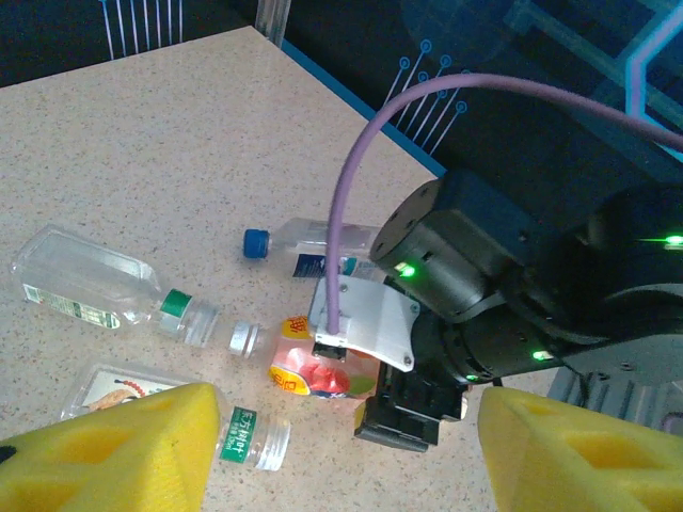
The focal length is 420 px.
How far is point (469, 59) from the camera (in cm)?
55.9
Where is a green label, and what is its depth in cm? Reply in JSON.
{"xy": [240, 431], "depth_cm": 31.3}
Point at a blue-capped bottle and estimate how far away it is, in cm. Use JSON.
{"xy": [295, 248], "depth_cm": 42.3}
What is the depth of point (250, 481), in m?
0.340
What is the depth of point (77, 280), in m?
0.332
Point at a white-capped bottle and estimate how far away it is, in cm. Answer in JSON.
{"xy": [65, 272], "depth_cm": 33.1}
